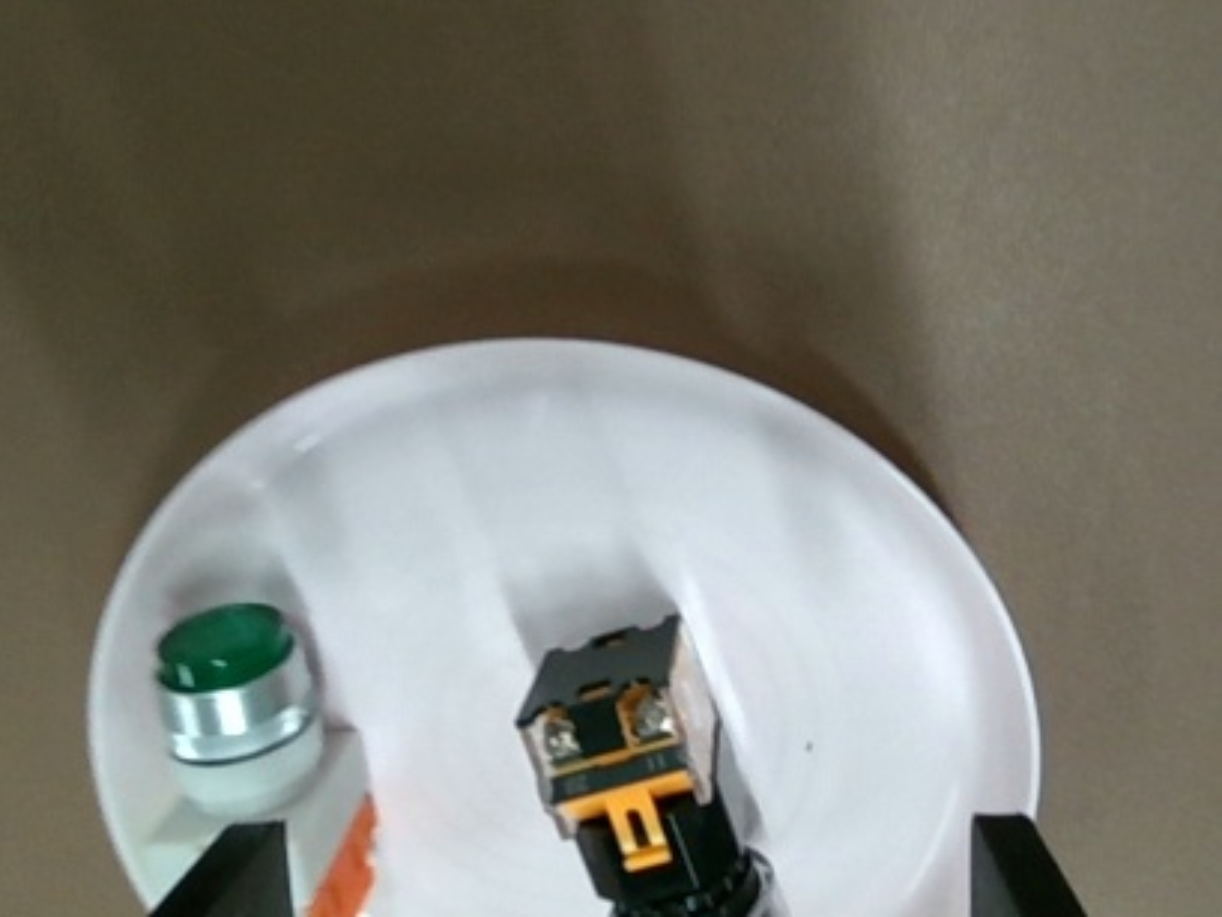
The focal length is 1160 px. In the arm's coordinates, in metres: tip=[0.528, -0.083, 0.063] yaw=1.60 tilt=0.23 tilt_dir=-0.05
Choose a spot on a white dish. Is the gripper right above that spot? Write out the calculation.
White dish: pixel (876, 563)
Spot straight below the gripper: (648, 649)
Gap right in the picture ≈ 0.043 m
Gap up in the picture ≈ 0.009 m
Picture right, in the arm's axes = (cos(yaw), sin(yaw)) = (cos(1.60), sin(1.60)) = (-0.029, 1.000)
Picture up, in the arm's axes = (-sin(yaw), cos(yaw)) = (-1.000, -0.029)
Move = gap right × picture right + gap up × picture up = 0.043 × (-0.029, 1.000) + 0.009 × (-1.000, -0.029) = (-0.010, 0.043) m
Target = tip + move = (0.528, -0.083) + (-0.010, 0.043) = (0.518, -0.040) m
Distance to move = √((-0.010)² + 0.043²) = 0.044 m
Lined up (within 0.02 m)? 0.044 ≥ 0.02, so no
